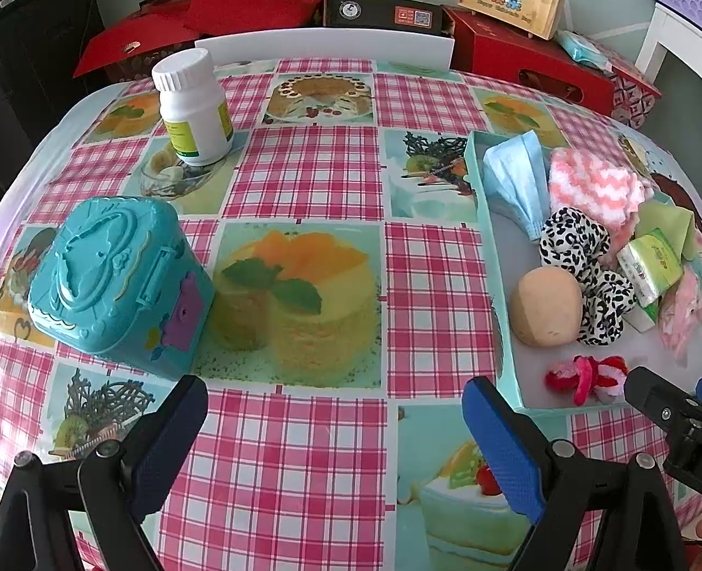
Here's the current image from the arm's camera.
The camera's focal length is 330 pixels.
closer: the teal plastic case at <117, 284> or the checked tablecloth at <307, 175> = the teal plastic case
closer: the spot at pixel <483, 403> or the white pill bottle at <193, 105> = the spot at pixel <483, 403>
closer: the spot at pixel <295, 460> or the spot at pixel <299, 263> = the spot at pixel <295, 460>
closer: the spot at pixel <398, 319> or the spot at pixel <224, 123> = the spot at pixel <398, 319>
